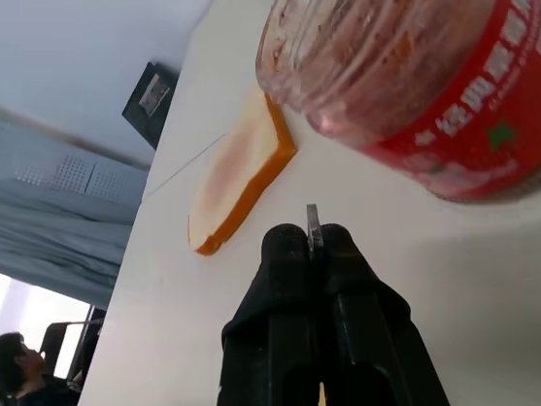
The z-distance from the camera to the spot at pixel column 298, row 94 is 0.099m.
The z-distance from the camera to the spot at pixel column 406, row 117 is 0.095m.
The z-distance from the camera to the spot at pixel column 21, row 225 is 1.266m.
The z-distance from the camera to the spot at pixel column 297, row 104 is 0.103m.
